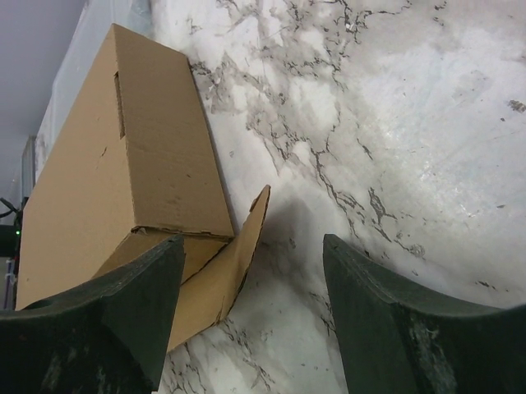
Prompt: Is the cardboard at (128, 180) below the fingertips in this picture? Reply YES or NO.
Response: NO

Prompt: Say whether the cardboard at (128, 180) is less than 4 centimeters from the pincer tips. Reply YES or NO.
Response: NO

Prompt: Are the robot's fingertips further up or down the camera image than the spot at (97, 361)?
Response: up

